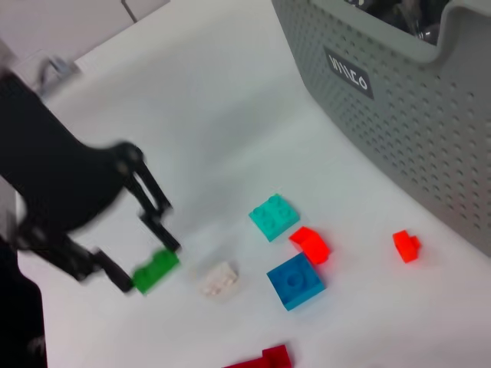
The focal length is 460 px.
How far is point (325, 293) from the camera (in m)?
0.33
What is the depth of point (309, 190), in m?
0.40
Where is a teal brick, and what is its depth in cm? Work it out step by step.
Position in the image: (274, 217)
Endpoints: (259, 228), (290, 204)
Size in the image = √((290 − 259)² + (228 − 204)²) = 39 px
Physical size ≈ 3.2 cm
Distance from the camera = focal length × physical size ÷ size in the image = 460 × 3.2 ÷ 39 = 37.7 cm
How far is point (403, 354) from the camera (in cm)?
28.8
